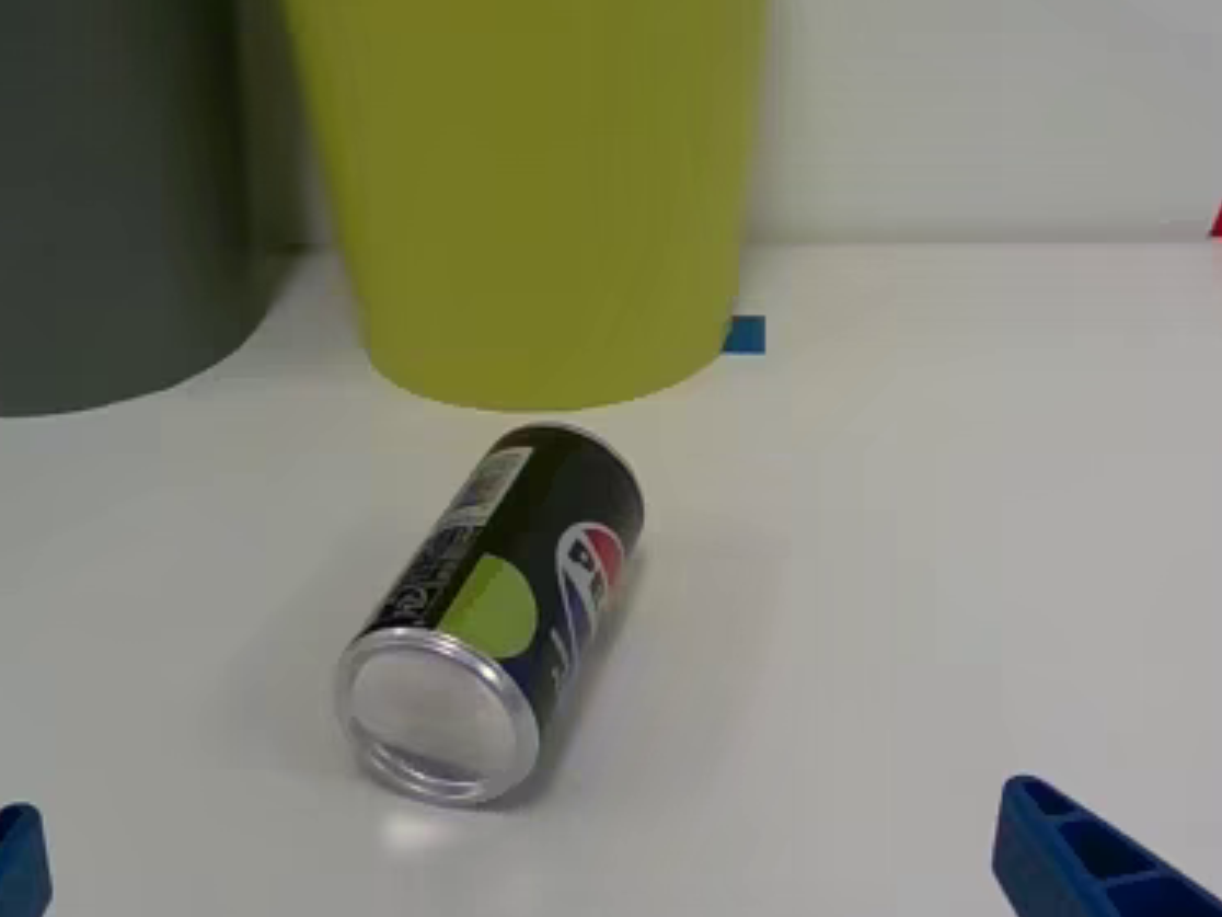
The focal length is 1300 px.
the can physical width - 1.9 in
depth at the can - 11.6 in
